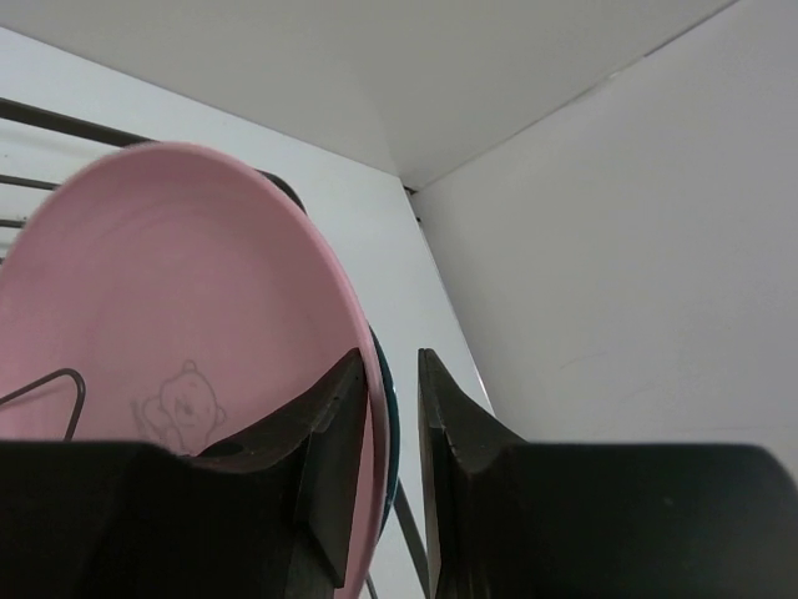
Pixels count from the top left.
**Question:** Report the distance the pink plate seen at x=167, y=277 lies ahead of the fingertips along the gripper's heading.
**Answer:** about 0.046 m

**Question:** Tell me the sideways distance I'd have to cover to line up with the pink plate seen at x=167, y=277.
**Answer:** 0.089 m to the left

